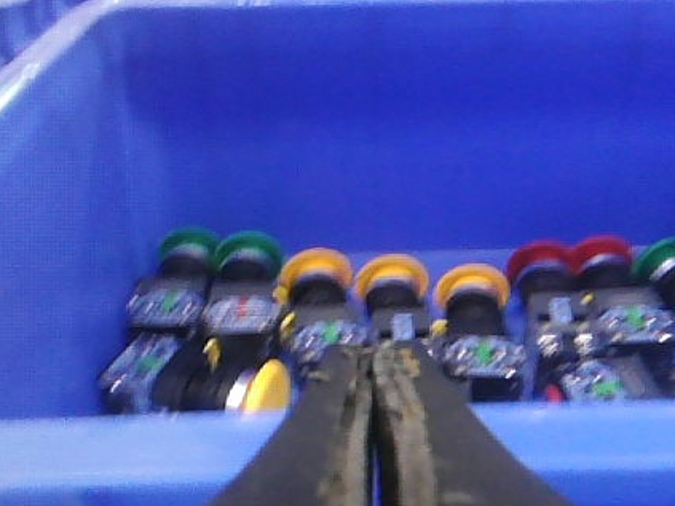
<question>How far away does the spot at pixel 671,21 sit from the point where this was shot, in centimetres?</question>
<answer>40cm</answer>
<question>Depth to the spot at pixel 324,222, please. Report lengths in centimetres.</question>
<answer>46cm</answer>
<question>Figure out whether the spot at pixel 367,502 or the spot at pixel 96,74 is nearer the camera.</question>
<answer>The spot at pixel 367,502</answer>
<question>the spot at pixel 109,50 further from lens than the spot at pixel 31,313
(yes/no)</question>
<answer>Yes</answer>
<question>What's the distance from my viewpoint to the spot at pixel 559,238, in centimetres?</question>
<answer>47cm</answer>
